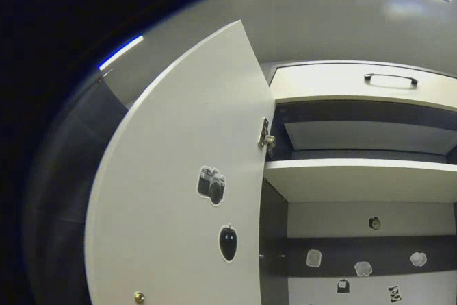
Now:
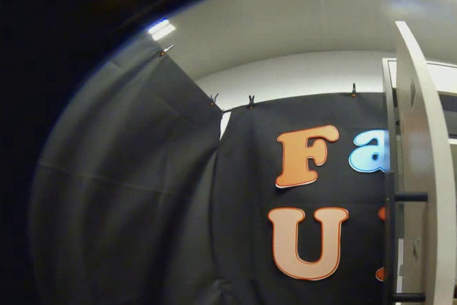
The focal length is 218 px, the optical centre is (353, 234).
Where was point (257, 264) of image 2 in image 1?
hidden
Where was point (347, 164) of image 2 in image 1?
hidden
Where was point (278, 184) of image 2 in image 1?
hidden
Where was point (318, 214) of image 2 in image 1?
hidden
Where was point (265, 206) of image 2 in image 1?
hidden
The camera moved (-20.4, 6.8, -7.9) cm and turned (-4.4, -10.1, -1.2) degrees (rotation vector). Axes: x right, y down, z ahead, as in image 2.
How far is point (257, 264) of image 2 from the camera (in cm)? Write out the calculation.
Same point in image 1: hidden, so can't triangulate
Estimated depth ≈ 85.1 cm
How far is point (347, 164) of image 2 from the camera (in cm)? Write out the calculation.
Same point in image 1: hidden, so can't triangulate
Estimated depth ≈ 82.6 cm
